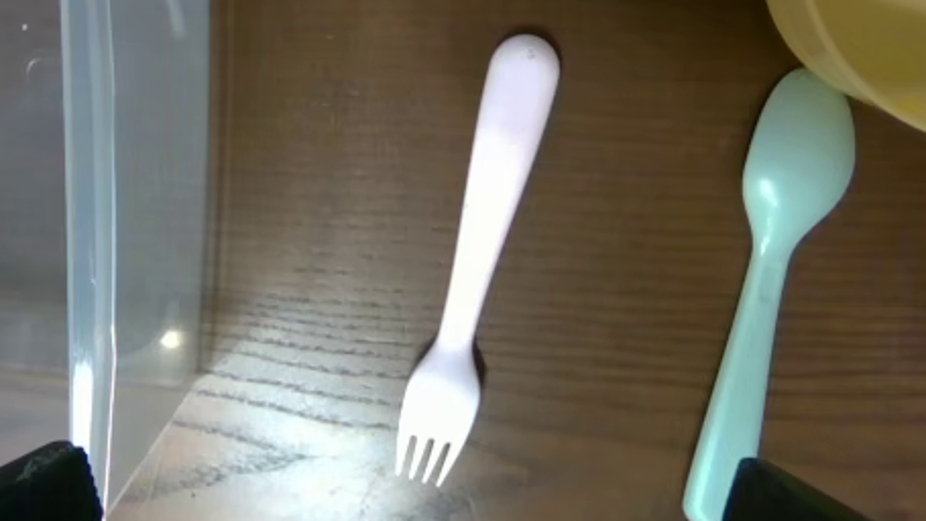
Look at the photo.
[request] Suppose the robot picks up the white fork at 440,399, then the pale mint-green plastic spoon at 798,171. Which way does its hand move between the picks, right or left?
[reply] Right
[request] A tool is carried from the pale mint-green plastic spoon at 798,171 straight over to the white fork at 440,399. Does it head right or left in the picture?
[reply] Left
